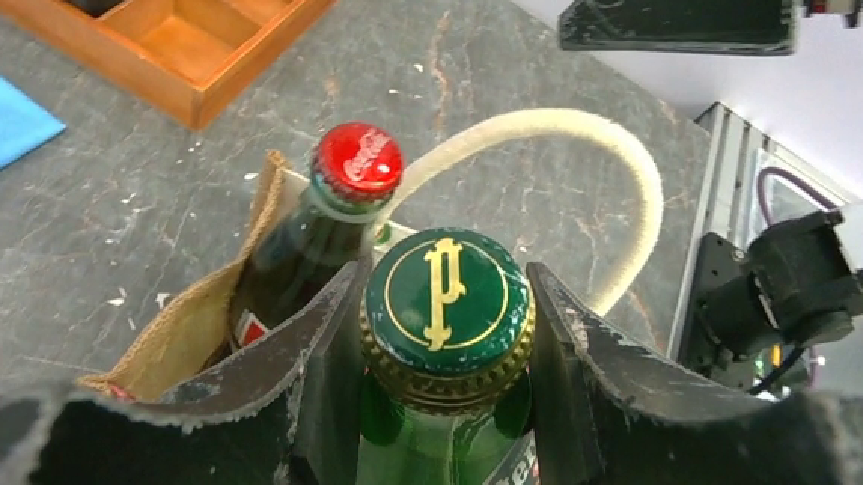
closest to lens, the red cap or the blue printed cloth	red cap
the red cap width (real) (cm)	2.6
Euclidean distance the blue printed cloth at pixel x=8, y=124 to the red cap at pixel x=356, y=157 (cm)	33.2
